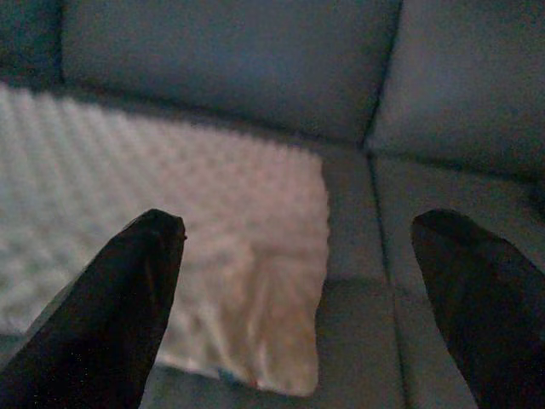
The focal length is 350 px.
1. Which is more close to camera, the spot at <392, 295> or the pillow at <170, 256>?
The pillow at <170, 256>.
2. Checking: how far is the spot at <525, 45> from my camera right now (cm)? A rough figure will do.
45 cm.
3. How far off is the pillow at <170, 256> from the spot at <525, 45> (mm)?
549 mm.
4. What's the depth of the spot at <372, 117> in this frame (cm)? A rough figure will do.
52 cm.
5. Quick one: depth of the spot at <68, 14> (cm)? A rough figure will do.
51 cm.
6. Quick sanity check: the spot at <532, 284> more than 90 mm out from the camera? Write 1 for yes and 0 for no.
0
